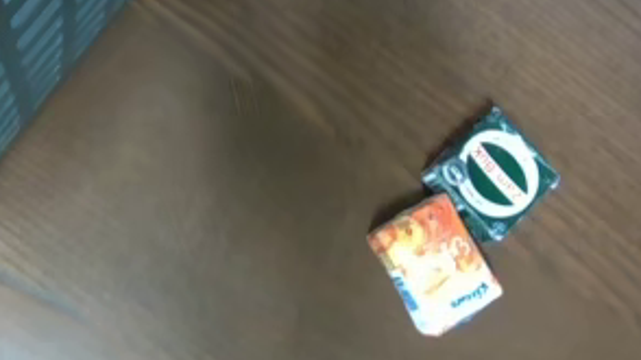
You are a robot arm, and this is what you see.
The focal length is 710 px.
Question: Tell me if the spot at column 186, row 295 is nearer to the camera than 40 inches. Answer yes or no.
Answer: Yes

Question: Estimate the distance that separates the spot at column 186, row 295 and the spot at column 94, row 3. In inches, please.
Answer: 7.2 inches

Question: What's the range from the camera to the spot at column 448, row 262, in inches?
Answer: 17.5 inches

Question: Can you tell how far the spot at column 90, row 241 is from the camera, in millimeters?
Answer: 421 millimeters

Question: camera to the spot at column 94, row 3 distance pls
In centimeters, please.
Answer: 34.8 centimeters

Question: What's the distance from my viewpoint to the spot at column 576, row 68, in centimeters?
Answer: 53.4 centimeters

